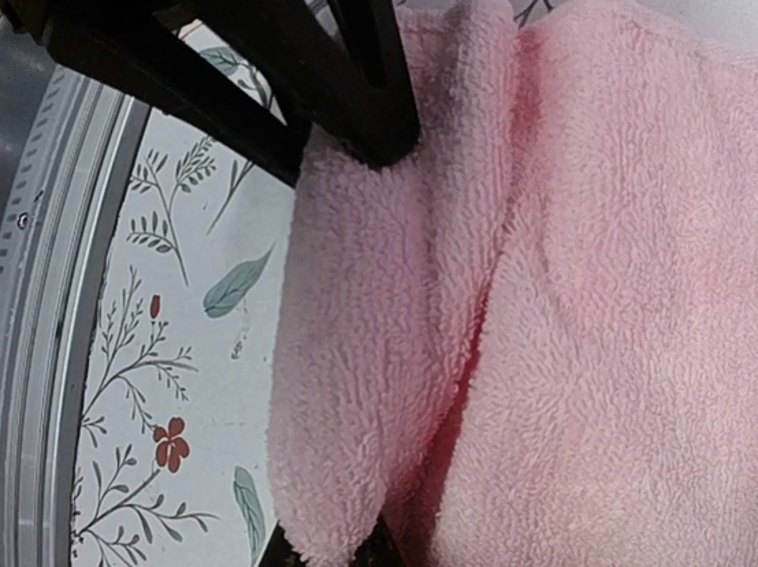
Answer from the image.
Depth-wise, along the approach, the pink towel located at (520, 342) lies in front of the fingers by 0.4 inches.
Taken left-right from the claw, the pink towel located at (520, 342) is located 1.5 inches to the right.
